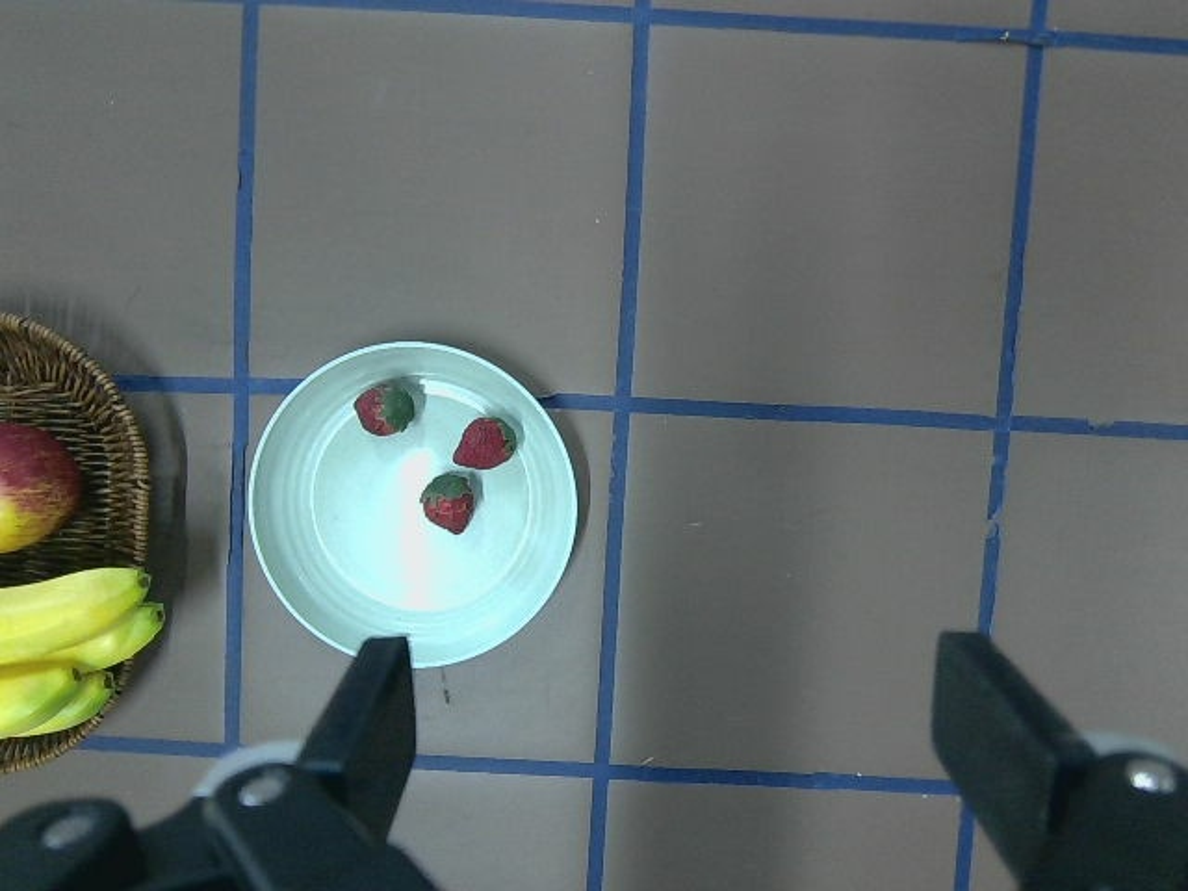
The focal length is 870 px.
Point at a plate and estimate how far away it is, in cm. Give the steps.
Position in the image: (335, 557)
Edge pixels: (249, 470), (575, 536)
Span in pixels = sqrt((575 - 249)**2 + (536 - 470)**2) = 333 px
Physical span ~ 20.1 cm
Distance = focal length * physical span / span in pixels = 870 * 20.1 / 333 = 52.5 cm
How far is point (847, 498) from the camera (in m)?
0.550
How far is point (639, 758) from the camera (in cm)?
56.2
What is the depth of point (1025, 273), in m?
0.540
